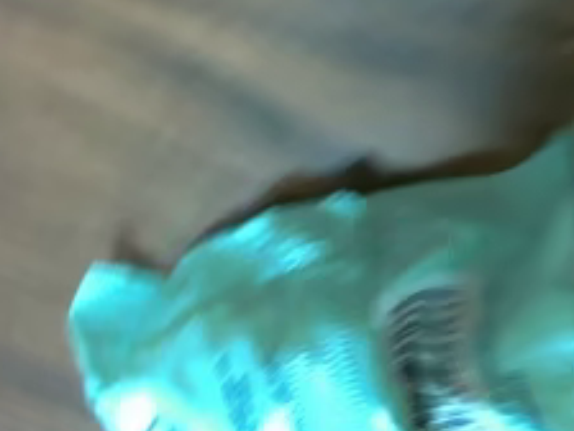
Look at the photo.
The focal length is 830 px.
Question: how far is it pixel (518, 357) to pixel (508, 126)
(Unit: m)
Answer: Around 0.033 m, point to point.

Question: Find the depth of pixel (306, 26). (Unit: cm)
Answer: I'd say 11.1 cm.

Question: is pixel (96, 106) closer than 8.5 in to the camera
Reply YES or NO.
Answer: YES

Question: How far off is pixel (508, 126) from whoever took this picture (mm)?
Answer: I'd say 107 mm.

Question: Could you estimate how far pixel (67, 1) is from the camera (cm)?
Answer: 12.2 cm or so.

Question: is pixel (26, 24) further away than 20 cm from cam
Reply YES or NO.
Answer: NO

